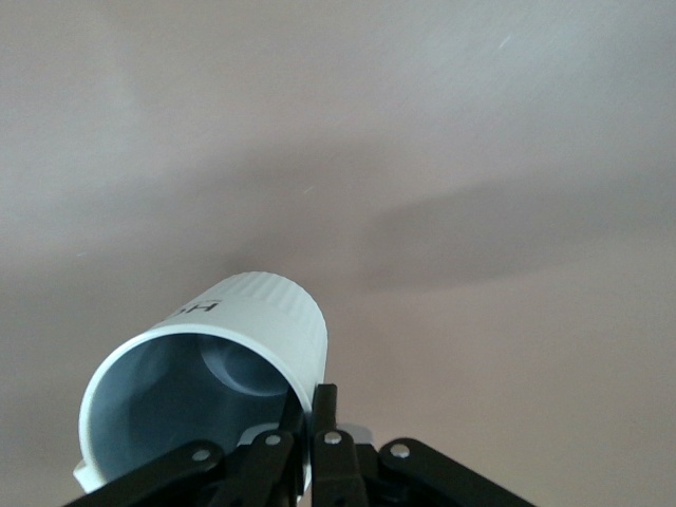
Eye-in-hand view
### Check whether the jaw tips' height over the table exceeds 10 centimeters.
Yes.

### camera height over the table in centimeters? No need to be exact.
About 34 centimeters.

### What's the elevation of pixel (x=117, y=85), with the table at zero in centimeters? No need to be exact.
About 0 centimeters.

